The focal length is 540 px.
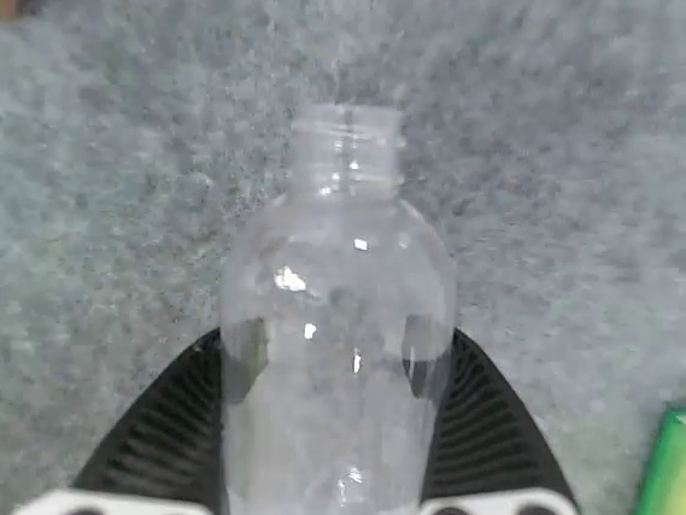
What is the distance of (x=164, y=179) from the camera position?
0.17 metres

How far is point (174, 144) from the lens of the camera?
0.17 metres

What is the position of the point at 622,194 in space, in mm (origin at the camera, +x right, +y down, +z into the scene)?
(102, -23, 195)

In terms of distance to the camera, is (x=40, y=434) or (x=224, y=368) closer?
(x=224, y=368)

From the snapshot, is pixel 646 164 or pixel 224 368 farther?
pixel 646 164

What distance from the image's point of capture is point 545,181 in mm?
189

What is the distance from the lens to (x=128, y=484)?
0.275 ft

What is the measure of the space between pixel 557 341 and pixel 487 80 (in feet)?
0.34

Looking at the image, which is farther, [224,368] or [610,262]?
[610,262]

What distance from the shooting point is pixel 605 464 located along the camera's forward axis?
0.23 metres

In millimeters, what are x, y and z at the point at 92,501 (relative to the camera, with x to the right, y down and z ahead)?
(-35, 34, 78)

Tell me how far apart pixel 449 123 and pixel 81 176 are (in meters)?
0.12

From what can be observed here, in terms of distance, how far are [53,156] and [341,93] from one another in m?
0.09

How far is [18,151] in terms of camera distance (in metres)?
0.17

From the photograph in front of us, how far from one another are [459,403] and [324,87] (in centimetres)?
10.9

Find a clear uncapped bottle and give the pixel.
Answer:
(338, 284)

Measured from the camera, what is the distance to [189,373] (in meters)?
0.11

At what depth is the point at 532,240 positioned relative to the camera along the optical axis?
0.20 meters
